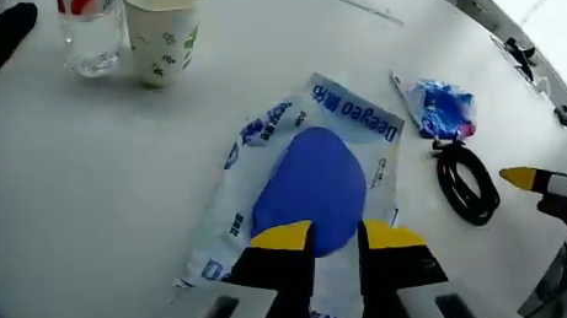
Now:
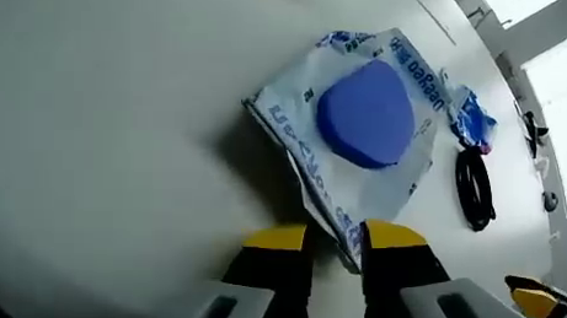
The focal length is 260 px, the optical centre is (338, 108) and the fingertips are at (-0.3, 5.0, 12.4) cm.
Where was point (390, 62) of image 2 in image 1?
[318, 120]
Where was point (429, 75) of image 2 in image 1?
[368, 109]
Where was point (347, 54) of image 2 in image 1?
[267, 143]
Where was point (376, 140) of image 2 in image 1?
[328, 218]
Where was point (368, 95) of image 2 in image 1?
[304, 174]
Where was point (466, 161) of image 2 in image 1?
[447, 164]
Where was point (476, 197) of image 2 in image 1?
[471, 192]
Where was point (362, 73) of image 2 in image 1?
[289, 154]
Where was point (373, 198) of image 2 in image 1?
[335, 290]
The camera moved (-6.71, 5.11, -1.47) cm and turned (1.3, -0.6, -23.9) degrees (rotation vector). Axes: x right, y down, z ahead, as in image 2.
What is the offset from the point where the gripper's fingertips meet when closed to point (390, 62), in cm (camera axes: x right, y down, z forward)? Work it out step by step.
In image 1: (318, 120)
Lens distortion: small
Without the rotation = (318, 120) rotated by (-1.3, 0.6, 23.9) degrees = (316, 117)
Parallax in x = 316 - 390 = -74 px
Pixels from centre = 316 - 338 = -22 px
Depth = (focal length · move right - pixels from centre · move ahead) / parallax = (260 · (-6.71) - (-22) · (-1.47)) / (-74) = (-1744.6 - 32.34) / (-74) = -1776.94 / (-74) = 24.0 cm
Right of the camera ≈ 4.9 cm
Down from the camera ≈ -4.4 cm
From the fingertips = (right, down, depth) - fingertips = (4.9, -4.4, 24.0) - (-0.3, 5.0, 12.4) = (5.2, -9.4, 11.6) cm
If I closed now, would that point be between the fingertips? no
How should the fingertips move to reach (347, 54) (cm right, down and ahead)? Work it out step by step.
In image 1: (267, 143)
Lens distortion: small
Without the rotation = (267, 143) rotated by (-1.3, 0.6, 23.9) degrees = (260, 118)
Parallax in x = 260 - 347 = -87 px
Pixels from centre = 260 - 338 = -78 px
Depth = (focal length · move right - pixels from centre · move ahead) / parallax = (260 · (-6.71) - (-78) · (-1.47)) / (-87) = (-1744.6 - 114.66) / (-87) = -1859.26 / (-87) = 21.4 cm
Right of the camera = (x - centre x) · depth / focal length = (347 - 338) · 21.4 / 260 = 0.7 cm
Down from the camera = (y - centre y) · depth / focal length = (54 - 108) · 21.4 / 260 = -4.4 cm
From the fingertips = (right, down, depth) - fingertips = (0.7, -4.4, 21.4) - (-0.3, 5.0, 12.4) = (1.0, -9.4, 9.0) cm
If I closed now, would that point be between the fingertips? no
